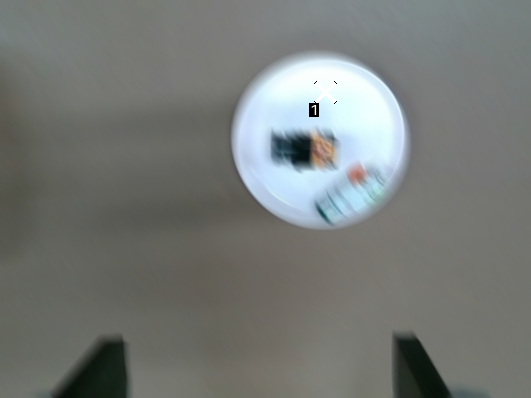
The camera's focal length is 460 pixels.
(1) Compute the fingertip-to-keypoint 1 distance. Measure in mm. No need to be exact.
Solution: The separation between the fingertips and keypoint 1 measures 359 mm.
